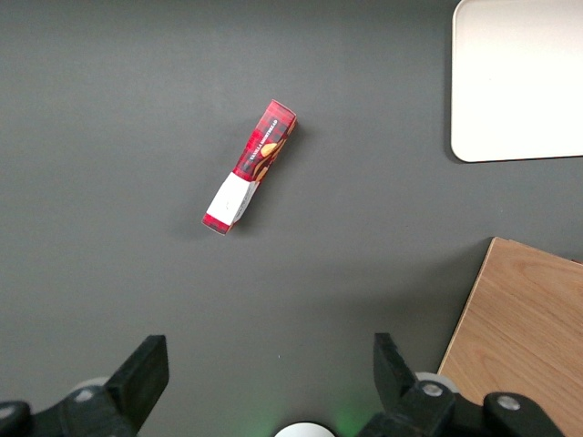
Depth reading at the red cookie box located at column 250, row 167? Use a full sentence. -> The red cookie box located at column 250, row 167 is at a depth of 512 mm.
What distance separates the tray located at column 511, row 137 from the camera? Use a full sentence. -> The estimated depth of the tray located at column 511, row 137 from the camera is 606 mm.
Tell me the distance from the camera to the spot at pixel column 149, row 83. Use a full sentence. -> In camera coordinates, the spot at pixel column 149, row 83 has a depth of 588 mm.
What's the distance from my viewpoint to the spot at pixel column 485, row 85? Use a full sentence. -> Relative to the camera, the spot at pixel column 485, row 85 sits at a depth of 591 mm.
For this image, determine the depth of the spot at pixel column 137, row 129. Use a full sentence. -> In this image, the depth of the spot at pixel column 137, row 129 is roughly 600 mm.
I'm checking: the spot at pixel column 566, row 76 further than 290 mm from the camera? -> yes
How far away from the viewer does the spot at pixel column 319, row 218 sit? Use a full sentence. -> The depth at the spot at pixel column 319, row 218 is 630 mm.
